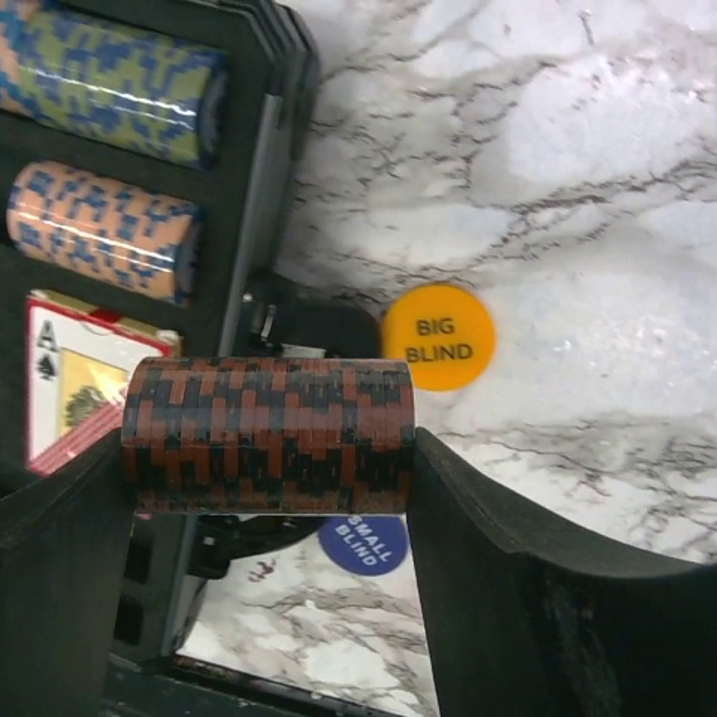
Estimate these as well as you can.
Operator: What's the z-distance of the roll at pixel column 223, row 433 from the camera?
Robot: 130 millimeters
Operator: the roll at pixel column 223, row 433, width
Robot: 36 millimeters
Operator: How much length does the roll at pixel column 223, row 433 have?
Robot: 65 millimeters
